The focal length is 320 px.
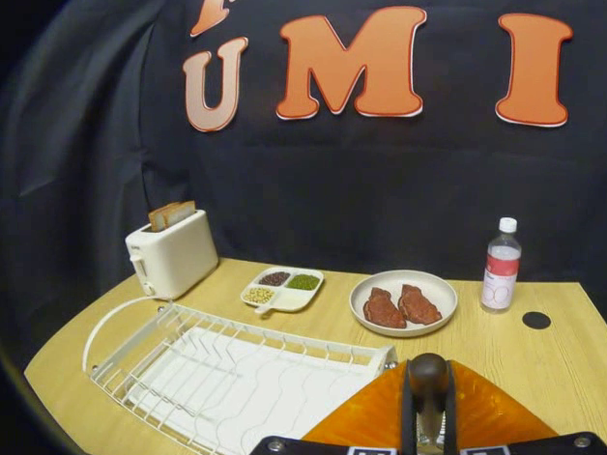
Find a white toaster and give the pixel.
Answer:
(172, 260)

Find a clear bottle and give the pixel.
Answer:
[502,265]

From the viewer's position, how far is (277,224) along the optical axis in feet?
2.73

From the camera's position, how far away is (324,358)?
42.7 cm

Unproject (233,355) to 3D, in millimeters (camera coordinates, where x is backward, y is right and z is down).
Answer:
(-458, -127, 220)

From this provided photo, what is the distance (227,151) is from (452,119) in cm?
57.7

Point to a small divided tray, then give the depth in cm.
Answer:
[283,290], 62.8 cm

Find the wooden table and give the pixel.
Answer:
[572, 356]

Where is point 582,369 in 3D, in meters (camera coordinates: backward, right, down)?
(-0.269, 0.362, 0.239)

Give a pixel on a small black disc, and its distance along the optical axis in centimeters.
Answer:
(537, 320), 40.5 centimeters

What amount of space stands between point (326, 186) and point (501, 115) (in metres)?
0.41

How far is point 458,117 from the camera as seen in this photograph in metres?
0.52

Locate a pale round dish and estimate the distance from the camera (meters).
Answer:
[369,284], 0.601 meters

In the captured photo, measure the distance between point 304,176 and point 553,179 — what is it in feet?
1.78

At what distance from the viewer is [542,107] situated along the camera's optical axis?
1.398 ft

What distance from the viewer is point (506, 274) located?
1.398 feet

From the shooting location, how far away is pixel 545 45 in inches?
14.69

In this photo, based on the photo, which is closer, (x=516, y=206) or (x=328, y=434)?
(x=328, y=434)

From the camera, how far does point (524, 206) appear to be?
0.51 metres

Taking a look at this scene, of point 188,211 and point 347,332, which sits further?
point 188,211

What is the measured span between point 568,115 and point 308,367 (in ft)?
2.22

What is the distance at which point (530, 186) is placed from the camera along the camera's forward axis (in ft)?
1.62

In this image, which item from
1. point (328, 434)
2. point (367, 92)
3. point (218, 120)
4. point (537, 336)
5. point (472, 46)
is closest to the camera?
point (328, 434)
